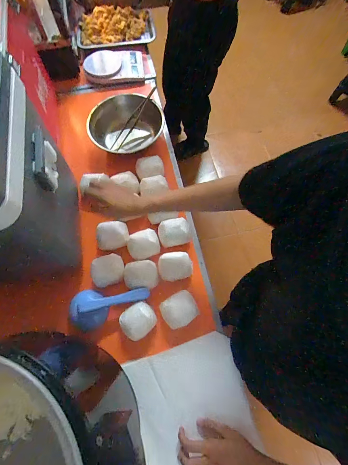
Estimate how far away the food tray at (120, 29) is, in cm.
96.1
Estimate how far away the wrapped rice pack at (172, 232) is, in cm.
65.6
